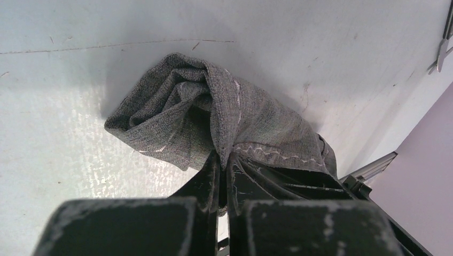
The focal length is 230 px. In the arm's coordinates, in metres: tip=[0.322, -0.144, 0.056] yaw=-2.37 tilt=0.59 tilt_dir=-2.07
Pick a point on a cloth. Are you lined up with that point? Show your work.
Cloth: at (192, 111)
Spot straight below the gripper: (208, 136)
Gap right in the image ≈ -0.008 m
Gap up in the image ≈ 0.023 m
Image right, in the arm's axes = (cos(yaw), sin(yaw)) = (cos(-2.37), sin(-2.37)) = (-0.717, -0.697)
Image up, in the arm's axes = (-sin(yaw), cos(yaw)) = (0.697, -0.717)
Move = gap right * image right + gap up * image up = -0.008 * (-0.717, -0.697) + 0.023 * (0.697, -0.717) = (0.022, -0.011) m
Target = tip + move = (0.322, -0.144) + (0.022, -0.011) = (0.344, -0.155) m
Distance to move = sqrt(0.022^2 + (-0.011)^2) = 0.025 m
Lined up (within 0.02 m)? 0.025 >= 0.02, so no
